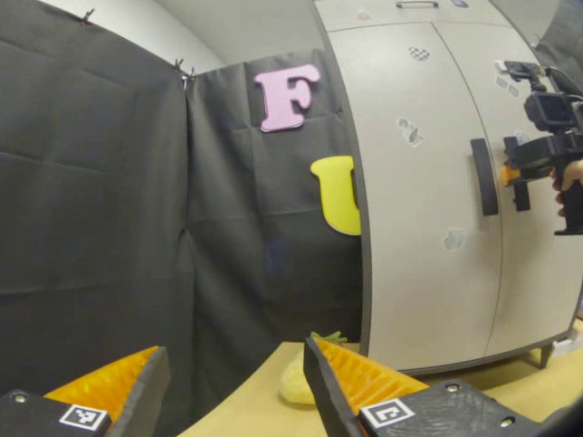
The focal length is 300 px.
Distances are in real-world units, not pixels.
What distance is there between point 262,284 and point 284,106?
89.8 centimetres

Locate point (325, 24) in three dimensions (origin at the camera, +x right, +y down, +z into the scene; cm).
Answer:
(11.4, -53.3, 56.5)

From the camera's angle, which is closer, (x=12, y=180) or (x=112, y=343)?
(x=12, y=180)

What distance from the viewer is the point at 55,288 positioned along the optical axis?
1.908 feet

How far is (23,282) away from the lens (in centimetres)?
49.3

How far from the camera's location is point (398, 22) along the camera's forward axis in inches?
20.11

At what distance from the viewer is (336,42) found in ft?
1.821

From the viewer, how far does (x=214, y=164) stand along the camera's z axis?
120.0 centimetres

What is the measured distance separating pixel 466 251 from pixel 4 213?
1.052 metres

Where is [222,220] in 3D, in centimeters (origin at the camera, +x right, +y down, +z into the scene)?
(-28.8, 1.0, 118.5)

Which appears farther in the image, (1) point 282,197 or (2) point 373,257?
(1) point 282,197

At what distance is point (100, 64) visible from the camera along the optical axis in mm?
762

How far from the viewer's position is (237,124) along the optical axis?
1.239m

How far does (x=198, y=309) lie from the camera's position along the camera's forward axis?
46.53 inches

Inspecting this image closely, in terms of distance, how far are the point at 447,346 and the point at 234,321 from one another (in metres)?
0.937

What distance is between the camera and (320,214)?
116.3cm

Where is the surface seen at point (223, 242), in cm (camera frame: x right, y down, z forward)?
(-28.4, 11.4, 118.5)

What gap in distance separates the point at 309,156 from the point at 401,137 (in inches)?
27.15

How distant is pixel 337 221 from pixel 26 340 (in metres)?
1.152

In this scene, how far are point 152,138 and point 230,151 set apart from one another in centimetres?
35.0
